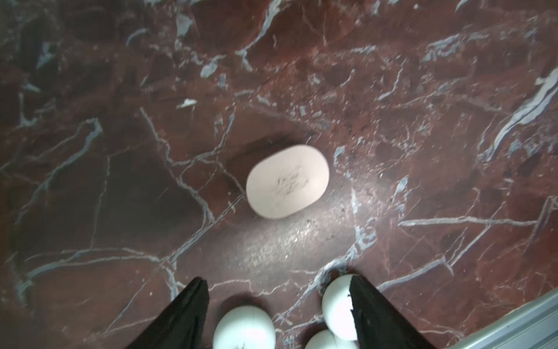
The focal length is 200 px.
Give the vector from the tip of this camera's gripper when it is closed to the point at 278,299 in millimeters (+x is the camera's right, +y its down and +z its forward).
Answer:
(0, 52, 75)

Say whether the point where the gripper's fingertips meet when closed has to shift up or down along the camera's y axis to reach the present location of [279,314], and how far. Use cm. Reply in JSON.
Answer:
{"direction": "down", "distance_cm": 6.5}

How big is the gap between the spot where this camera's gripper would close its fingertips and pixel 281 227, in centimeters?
6.8

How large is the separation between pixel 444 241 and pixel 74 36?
0.33 metres

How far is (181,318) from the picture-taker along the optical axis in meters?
0.07

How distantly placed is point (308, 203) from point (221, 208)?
0.07 m

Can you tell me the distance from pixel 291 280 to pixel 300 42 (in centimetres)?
18.1

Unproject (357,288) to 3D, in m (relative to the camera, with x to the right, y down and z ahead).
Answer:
(0.035, 0.048, 0.088)

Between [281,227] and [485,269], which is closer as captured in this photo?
[281,227]

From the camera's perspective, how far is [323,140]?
0.16m

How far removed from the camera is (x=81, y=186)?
0.14m

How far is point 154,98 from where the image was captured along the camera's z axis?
14.1cm

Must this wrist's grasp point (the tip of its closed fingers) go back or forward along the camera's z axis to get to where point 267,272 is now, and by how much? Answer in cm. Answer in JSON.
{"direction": "forward", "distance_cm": 7.1}

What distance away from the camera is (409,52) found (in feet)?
0.52

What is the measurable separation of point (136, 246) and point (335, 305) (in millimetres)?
162

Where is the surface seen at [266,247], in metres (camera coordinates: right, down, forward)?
(-0.010, 0.058, 0.163)

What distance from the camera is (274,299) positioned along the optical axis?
0.17 meters

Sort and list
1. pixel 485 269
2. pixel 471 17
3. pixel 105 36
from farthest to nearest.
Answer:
pixel 485 269, pixel 471 17, pixel 105 36

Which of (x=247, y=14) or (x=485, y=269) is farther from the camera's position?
(x=485, y=269)

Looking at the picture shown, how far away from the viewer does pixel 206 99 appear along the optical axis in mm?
145

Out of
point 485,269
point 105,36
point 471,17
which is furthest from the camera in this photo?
point 485,269

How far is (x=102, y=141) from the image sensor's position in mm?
140

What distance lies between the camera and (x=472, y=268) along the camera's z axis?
188 mm

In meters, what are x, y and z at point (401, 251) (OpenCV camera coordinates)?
(0.112, 0.066, 0.177)

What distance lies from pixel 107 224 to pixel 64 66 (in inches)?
4.18

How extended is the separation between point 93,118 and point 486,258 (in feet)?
1.17
